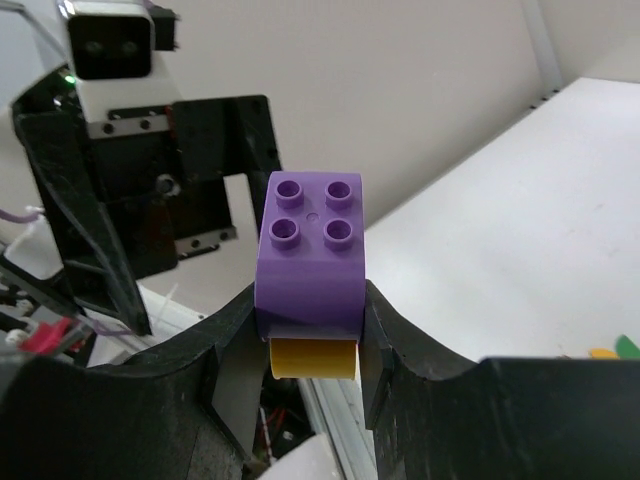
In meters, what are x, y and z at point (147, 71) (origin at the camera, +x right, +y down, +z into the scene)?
(-0.108, -0.098, 0.231)

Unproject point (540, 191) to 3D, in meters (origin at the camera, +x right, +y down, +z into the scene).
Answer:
(0.346, -0.075, 0.638)

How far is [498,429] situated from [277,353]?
10.3 centimetres

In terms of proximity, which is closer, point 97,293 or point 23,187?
point 97,293

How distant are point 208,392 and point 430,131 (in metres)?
0.84

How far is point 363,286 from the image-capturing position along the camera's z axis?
0.370 feet

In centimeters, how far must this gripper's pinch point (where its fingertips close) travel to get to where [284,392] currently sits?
50.9

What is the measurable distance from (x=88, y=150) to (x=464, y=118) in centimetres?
78.7

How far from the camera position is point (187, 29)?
2.098 ft

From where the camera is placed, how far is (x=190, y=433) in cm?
6.5

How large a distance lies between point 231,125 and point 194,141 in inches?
1.04

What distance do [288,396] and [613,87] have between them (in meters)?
0.80

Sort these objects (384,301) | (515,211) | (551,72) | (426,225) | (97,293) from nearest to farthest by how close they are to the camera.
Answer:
1. (384,301)
2. (97,293)
3. (515,211)
4. (426,225)
5. (551,72)

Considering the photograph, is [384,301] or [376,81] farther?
[376,81]

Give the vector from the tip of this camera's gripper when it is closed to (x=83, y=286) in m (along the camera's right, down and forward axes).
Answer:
(-0.130, 0.008, 0.066)

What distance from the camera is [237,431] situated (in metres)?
0.09

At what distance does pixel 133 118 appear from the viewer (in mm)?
224

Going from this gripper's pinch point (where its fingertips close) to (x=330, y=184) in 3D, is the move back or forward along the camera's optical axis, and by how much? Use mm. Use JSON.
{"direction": "back", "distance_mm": 23}

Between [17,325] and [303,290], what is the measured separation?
60.98 inches

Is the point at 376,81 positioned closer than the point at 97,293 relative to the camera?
No

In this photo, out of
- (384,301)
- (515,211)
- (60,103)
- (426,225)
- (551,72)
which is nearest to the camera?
(384,301)

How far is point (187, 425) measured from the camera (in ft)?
0.20

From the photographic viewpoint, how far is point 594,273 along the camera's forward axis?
0.49 m

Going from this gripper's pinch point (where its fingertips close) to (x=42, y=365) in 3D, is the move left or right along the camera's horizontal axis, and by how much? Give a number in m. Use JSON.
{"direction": "left", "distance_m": 0.020}

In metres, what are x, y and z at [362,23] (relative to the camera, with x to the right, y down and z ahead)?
(0.061, -0.388, 0.708)

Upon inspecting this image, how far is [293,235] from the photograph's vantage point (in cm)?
11.2

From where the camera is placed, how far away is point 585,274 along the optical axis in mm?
496
